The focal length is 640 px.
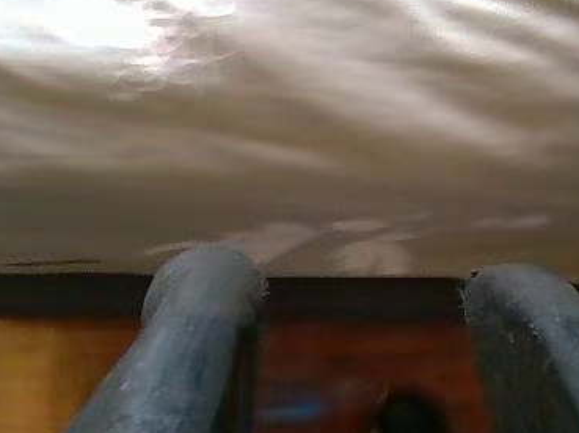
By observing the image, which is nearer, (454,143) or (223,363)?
(223,363)

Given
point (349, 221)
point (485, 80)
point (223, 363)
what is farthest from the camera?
point (349, 221)

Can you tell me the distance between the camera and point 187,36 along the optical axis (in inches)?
9.67

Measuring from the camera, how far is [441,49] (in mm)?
232

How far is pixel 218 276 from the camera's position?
0.08 m

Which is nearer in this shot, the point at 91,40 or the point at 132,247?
the point at 91,40

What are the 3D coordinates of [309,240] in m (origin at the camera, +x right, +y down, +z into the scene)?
(0.010, 0.012, 0.314)

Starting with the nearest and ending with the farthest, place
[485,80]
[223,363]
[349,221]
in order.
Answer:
[223,363], [485,80], [349,221]

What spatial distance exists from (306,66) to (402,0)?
0.04 metres

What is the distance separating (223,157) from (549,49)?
0.433ft

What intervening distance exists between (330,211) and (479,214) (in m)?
0.07

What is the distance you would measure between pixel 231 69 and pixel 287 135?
3.2 centimetres

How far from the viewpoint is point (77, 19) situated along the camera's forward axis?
0.25 m

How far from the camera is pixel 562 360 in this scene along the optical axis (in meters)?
0.07

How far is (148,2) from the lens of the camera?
0.25 m

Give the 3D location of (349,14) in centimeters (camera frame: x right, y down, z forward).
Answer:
(2.2, -7.5, 23.7)

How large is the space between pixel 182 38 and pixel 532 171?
14.6 centimetres

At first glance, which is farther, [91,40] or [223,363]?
[91,40]

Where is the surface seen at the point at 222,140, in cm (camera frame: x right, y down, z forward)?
(-2.6, -3.0, 25.5)

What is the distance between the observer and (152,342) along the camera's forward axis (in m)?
0.07

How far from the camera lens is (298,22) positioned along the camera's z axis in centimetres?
24.0

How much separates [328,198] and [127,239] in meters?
0.11

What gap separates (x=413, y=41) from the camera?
23.4 cm
